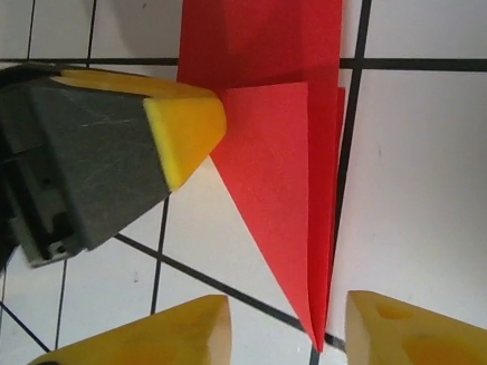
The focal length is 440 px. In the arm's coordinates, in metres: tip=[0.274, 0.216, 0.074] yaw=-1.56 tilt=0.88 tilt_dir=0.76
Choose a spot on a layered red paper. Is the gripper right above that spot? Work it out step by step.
Layered red paper: at (260, 37)
Spot straight below the gripper: (411, 279)
Gap right in the picture ≈ -0.058 m
Gap up in the picture ≈ 0.097 m
Picture right, in the arm's axes = (cos(yaw), sin(yaw)) = (cos(-1.56), sin(-1.56)) = (0.011, -1.000)
Picture up, in the arm's axes = (-sin(yaw), cos(yaw)) = (1.000, 0.011)
Move = gap right × picture right + gap up × picture up = -0.058 × (0.011, -1.000) + 0.097 × (1.000, 0.011) = (0.096, 0.059) m
Goal = tip + move = (0.274, 0.216) + (0.096, 0.059) = (0.370, 0.275) m
Length of the move = √(0.096² + 0.059²) = 0.113 m
Lined up (within 0.02 m)? 0.113 ≥ 0.02, so no
